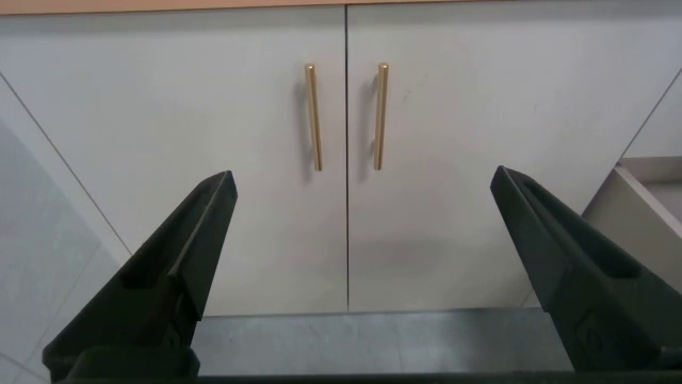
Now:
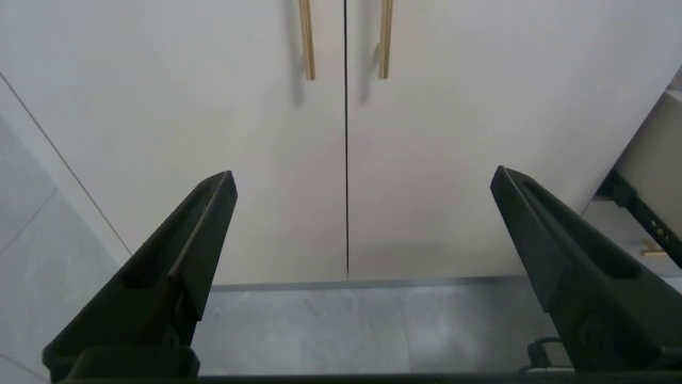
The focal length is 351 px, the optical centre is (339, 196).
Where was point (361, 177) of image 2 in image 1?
[361, 234]
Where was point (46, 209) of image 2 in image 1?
[89, 257]
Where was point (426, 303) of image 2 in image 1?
[419, 329]
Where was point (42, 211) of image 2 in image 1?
[86, 260]
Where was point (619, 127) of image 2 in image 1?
[583, 199]
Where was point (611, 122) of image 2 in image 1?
[575, 195]
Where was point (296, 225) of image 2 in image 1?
[304, 269]
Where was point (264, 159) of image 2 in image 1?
[278, 220]
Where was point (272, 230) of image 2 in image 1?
[282, 273]
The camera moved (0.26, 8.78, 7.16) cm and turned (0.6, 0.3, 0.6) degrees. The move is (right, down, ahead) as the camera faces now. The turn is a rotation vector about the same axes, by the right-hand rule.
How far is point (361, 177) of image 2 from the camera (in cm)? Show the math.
Match in image 1: (361, 234)
Lens distortion: small
Without the rotation = (361, 234) rotated by (-0.6, -0.3, -0.6) degrees = (360, 237)
Parallax in y = 237 - 177 = 60 px
Pixels from centre = 237 - 196 = 41 px
Depth = (focal length * move down - pixels from centre * move ahead) / parallax = (351 * 8.78 - 41 * 7.16) / 60 = (3081.78 - 293.56) / 60 = 2788.22 / 60 = 46.5 cm
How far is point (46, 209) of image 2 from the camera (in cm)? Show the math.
Match in image 1: (89, 257)
Lens distortion: small
Without the rotation = (89, 257) rotated by (-0.6, -0.3, -0.6) degrees = (86, 264)
Parallax in y = 264 - 209 = 55 px
Pixels from centre = 264 - 196 = 68 px
Depth = (focal length * move down - pixels from centre * move ahead) / parallax = (351 * 8.78 - 68 * 7.16) / 55 = (3081.78 - 486.88) / 55 = 2594.9 / 55 = 47.2 cm
